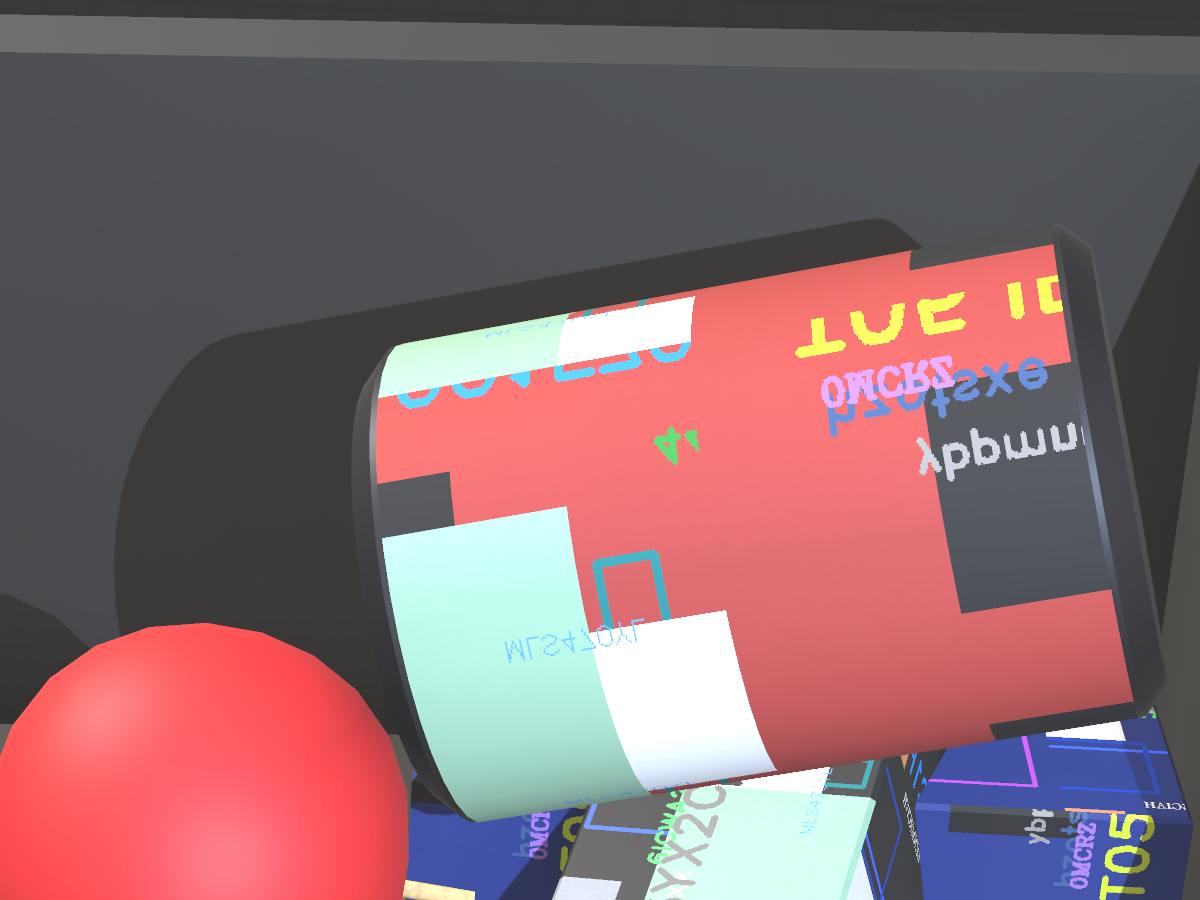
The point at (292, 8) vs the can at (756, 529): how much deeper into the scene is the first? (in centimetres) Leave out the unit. 211.8
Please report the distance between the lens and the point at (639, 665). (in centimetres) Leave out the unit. 47.2
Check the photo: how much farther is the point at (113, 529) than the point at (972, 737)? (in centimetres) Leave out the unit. 16.5
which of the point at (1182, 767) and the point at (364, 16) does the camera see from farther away point at (364, 16)
